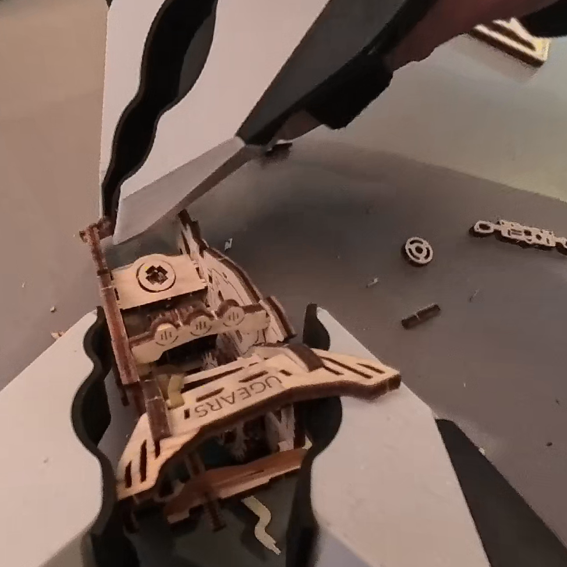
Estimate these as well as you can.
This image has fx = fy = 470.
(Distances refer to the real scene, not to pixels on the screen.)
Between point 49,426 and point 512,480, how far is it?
17.3 centimeters
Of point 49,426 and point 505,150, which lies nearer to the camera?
point 49,426
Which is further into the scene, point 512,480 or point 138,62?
point 512,480
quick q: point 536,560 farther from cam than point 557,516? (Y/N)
N
